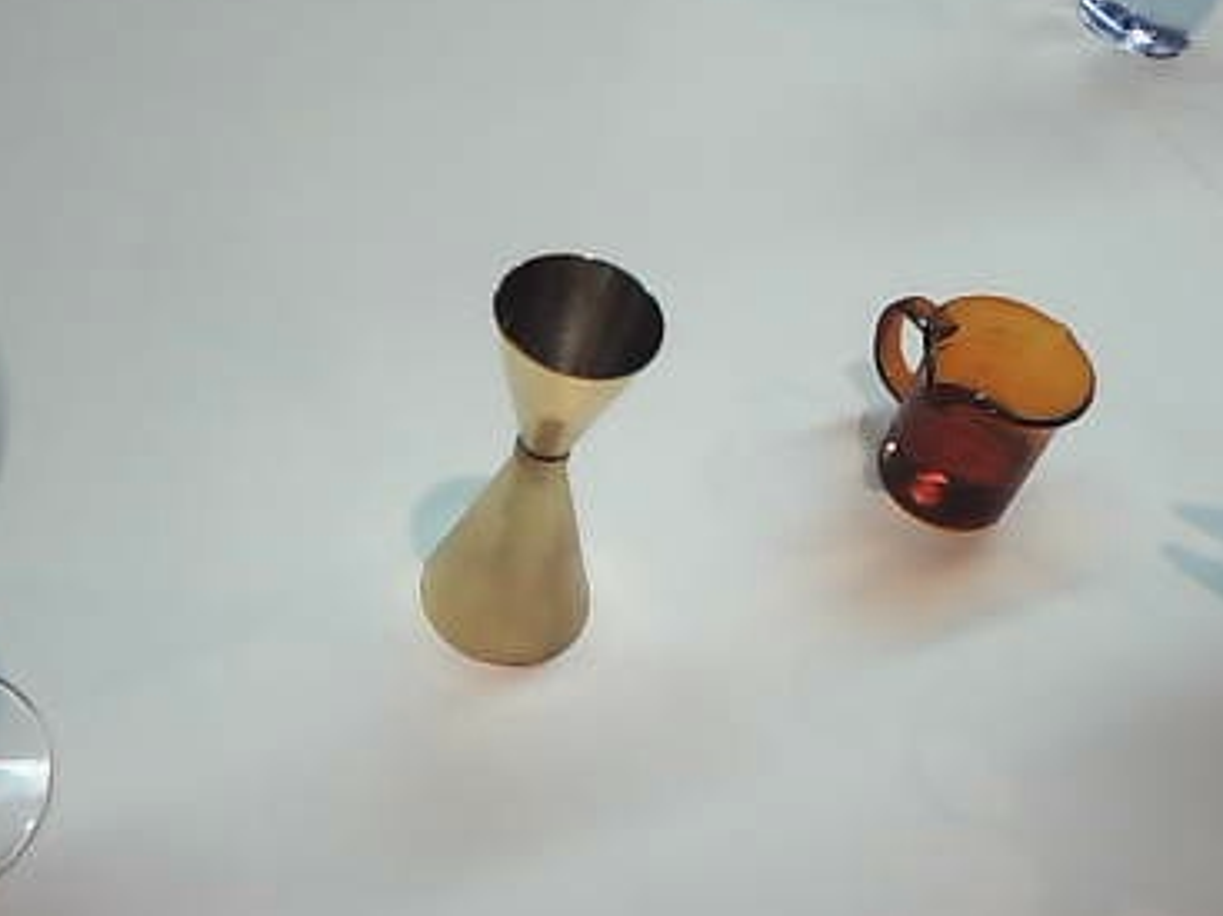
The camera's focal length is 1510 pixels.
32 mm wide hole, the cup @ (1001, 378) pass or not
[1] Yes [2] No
2
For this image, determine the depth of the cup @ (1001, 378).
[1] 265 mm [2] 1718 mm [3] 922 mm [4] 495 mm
4
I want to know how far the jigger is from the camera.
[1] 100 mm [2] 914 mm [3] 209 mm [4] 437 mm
4
